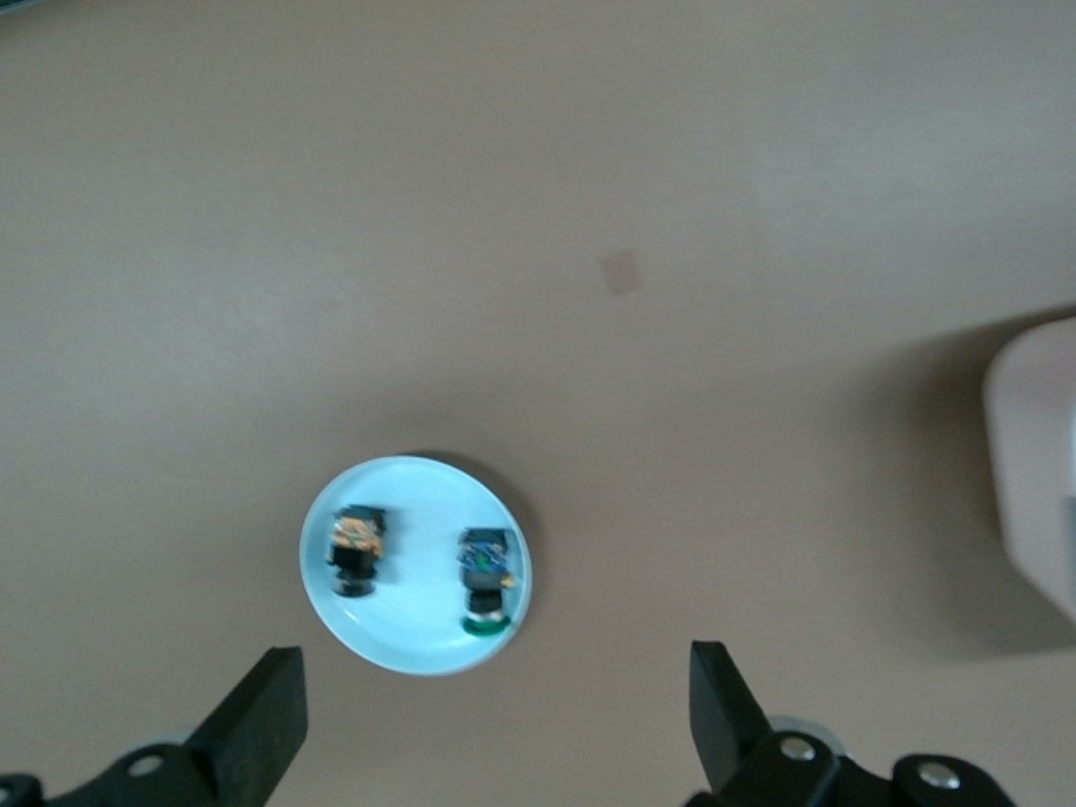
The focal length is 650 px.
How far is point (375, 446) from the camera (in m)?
0.52
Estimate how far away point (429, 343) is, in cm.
49.5
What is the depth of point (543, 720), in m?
0.55
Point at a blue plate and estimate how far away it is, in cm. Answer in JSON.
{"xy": [406, 626], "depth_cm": 54.1}
